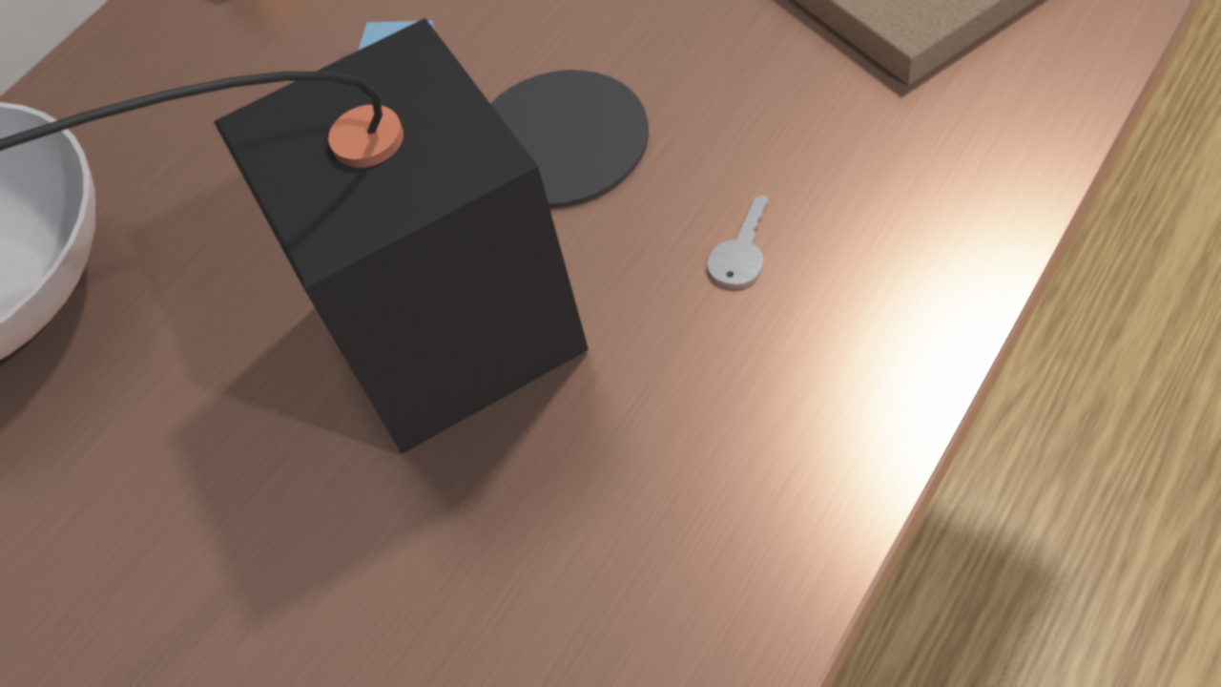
farther target (the surface at 1171,482, the coaster near 576,131) = the surface at 1171,482
direct distance the coaster near 576,131–the surface at 1171,482 = 83.7 cm
the key near 739,253 / the surface at 24,44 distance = 81.3 cm
Distance (the surface at 1073,426, the surface at 289,55) = 89.6 cm
distance from camera to the key near 739,253 = 60.9 cm
camera depth of the surface at 43,189 = 68.2 cm
lens-to-surface at 442,95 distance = 50.7 cm
